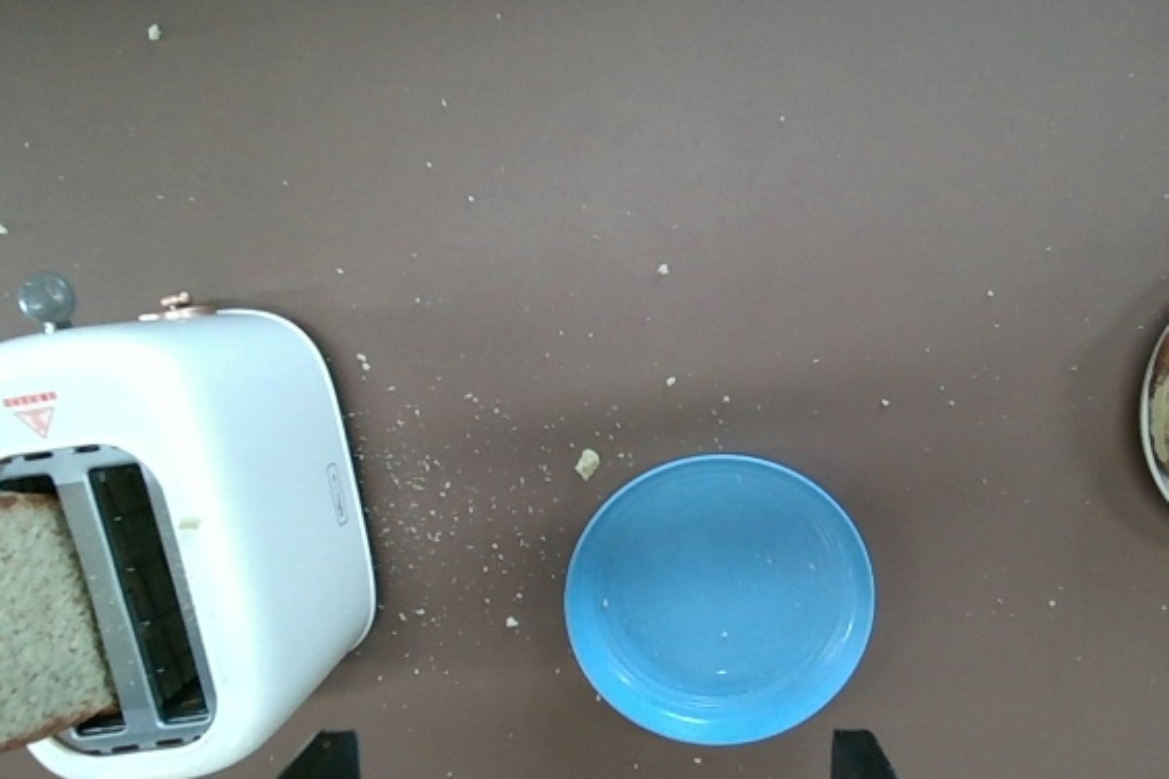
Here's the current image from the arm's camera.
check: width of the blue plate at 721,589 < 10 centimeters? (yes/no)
No
